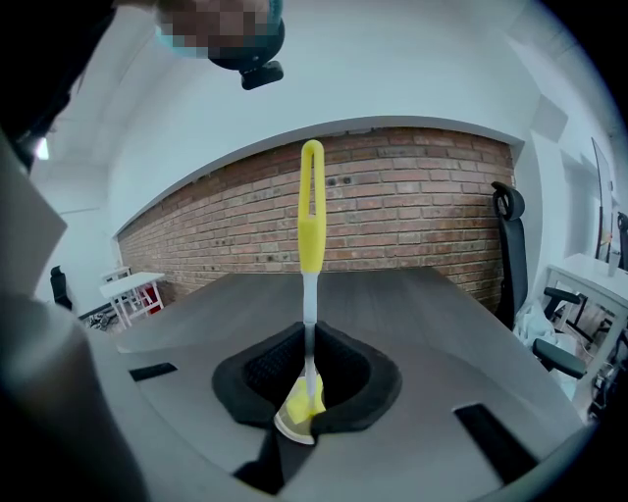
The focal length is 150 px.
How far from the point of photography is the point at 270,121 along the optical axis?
0.531 meters

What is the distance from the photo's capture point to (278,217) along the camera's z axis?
0.758 m

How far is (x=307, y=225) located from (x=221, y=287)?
2.521 feet

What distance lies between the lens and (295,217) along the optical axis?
73.6cm

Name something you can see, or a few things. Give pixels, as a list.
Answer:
- black chair (511, 244)
- yellow handle (310, 216)

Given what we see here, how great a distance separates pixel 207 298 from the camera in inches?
22.10

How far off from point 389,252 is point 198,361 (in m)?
0.794

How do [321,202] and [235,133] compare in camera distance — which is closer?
[321,202]

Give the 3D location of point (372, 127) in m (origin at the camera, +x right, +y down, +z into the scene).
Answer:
(0.281, -0.554, 0.562)

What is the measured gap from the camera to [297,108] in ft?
1.624

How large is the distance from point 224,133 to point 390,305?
1038 millimetres

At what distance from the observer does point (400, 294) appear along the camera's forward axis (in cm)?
44.9

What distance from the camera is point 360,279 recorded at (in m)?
0.611

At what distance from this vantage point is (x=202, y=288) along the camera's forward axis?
0.668 metres

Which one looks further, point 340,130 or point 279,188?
point 279,188

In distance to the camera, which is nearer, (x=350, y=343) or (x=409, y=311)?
(x=350, y=343)

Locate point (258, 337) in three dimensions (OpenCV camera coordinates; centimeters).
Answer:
(-13.9, 23.8, 33.8)

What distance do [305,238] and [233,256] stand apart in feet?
3.043
